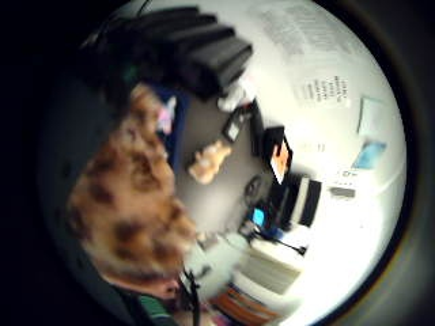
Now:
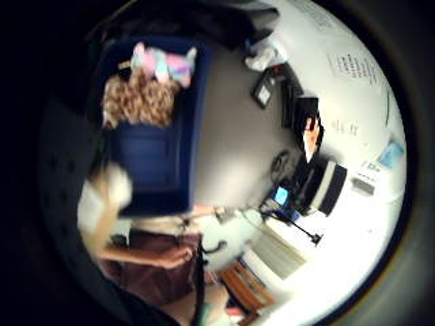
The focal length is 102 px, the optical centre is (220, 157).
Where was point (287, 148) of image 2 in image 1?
[258, 174]
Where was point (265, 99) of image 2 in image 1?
[235, 135]
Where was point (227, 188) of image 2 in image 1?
[205, 215]
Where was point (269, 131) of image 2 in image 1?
[239, 161]
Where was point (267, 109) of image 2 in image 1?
[236, 143]
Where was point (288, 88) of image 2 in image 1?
[255, 123]
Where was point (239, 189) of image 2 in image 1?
[217, 215]
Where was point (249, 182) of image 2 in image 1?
[225, 208]
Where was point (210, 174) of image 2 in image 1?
[188, 204]
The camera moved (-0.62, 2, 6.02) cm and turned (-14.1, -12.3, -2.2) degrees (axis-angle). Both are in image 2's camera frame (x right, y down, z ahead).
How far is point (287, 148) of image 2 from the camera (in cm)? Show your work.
In image 1: (258, 174)
Lens distortion: too large to triangulate
Estimated depth ≈ 48.1 cm
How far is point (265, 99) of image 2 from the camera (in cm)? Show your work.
In image 1: (235, 135)
Lens distortion: too large to triangulate
Estimated depth ≈ 32.2 cm
